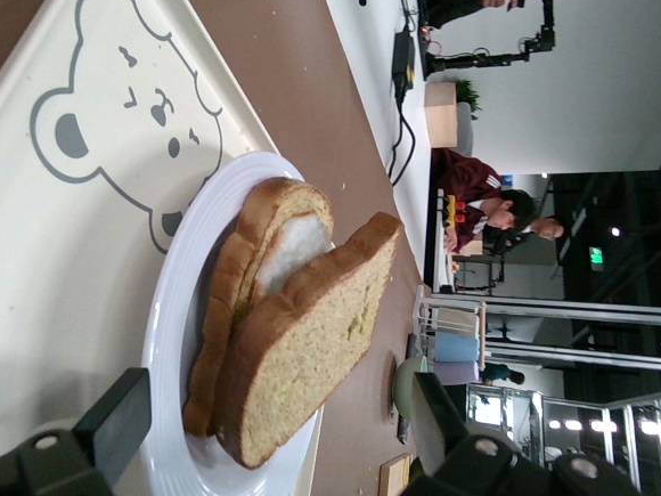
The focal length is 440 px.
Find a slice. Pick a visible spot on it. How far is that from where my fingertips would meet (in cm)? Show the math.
Where the fingertips would meet: pixel (282, 394), depth ≈ 16.4 cm
Slice: pixel (300, 342), depth ≈ 21.7 cm
Forward = object depth - fingertip depth = 21.7 - 16.4 = 5.3 cm
Right of the fingertips ≈ 0.5 cm
Down from the fingertips ≈ -0.6 cm
Total distance = √(forward² + right² + down²) = √(5.3² + 0.5² + (-0.6)²) = 5.4 cm
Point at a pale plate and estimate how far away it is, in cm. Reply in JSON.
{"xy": [184, 464], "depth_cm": 18.7}
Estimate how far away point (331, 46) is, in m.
0.470
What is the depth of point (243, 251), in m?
0.227
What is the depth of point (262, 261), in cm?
23.1
